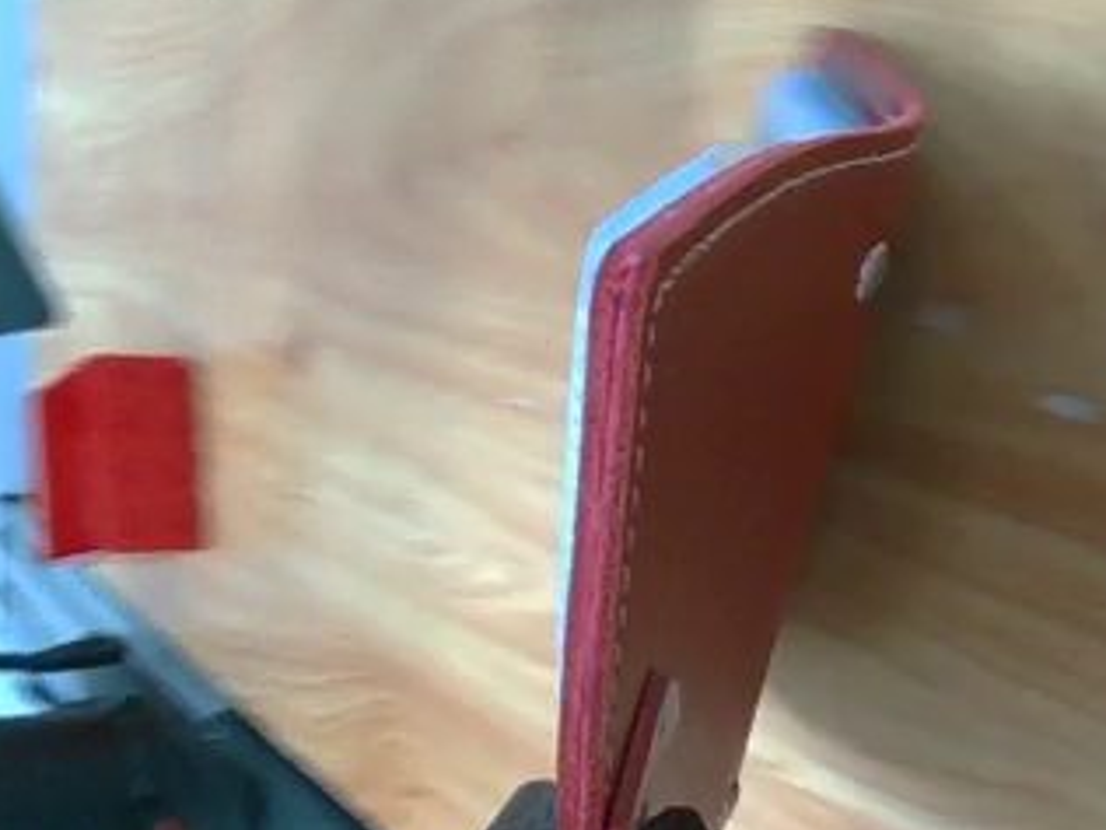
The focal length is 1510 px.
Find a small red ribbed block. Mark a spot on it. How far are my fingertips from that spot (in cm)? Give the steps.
Where the fingertips would meet: at (610, 822), depth ≈ 14.9 cm
Small red ribbed block: at (113, 411), depth ≈ 48.0 cm
Ahead = object depth - fingertip depth = 48.0 - 14.9 = 33.1 cm
Right of the fingertips ≈ -17.2 cm
Down from the fingertips ≈ -9.1 cm
Distance = √(ahead² + right² + down²) = √(33.1² + (-17.2)² + (-9.1)²) = 38.4 cm
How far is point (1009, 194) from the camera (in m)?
0.200
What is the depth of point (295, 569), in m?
0.429
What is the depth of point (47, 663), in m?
0.574
